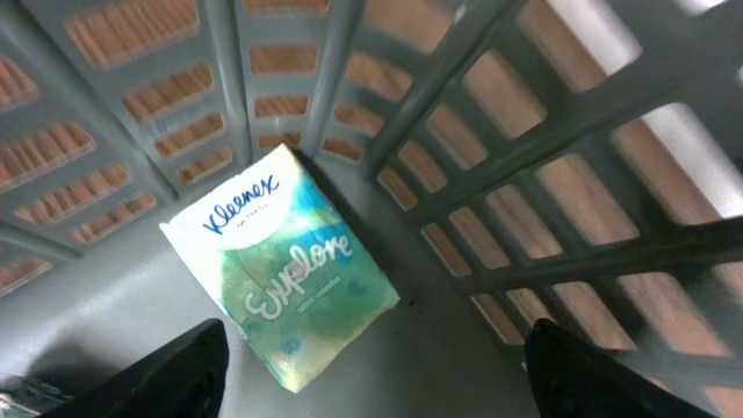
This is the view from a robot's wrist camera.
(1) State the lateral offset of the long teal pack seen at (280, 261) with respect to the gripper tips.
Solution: 3.3 centimeters to the left, approximately.
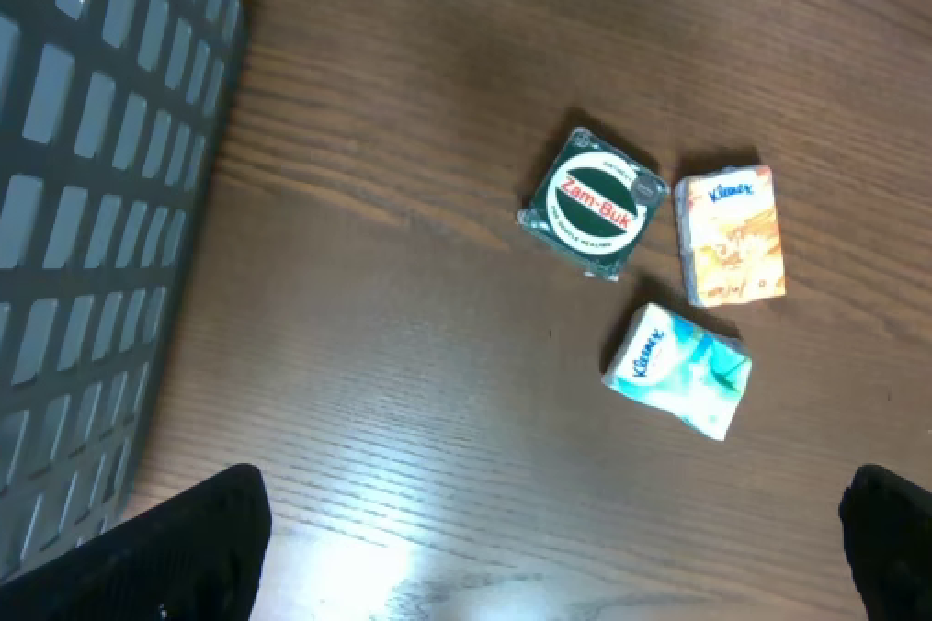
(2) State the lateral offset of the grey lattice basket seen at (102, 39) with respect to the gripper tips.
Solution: 13.5 centimeters to the left, approximately.
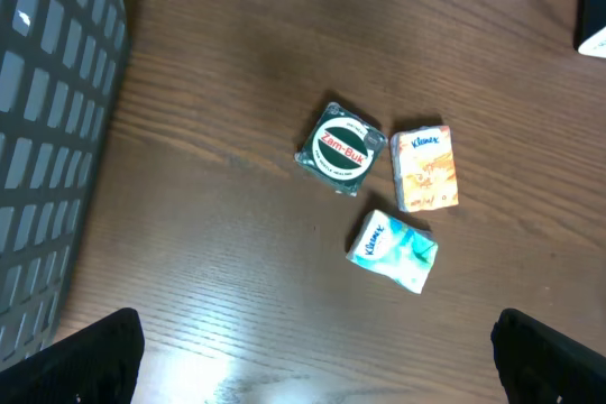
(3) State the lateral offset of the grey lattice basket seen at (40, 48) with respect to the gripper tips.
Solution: 13.5 centimeters to the left, approximately.
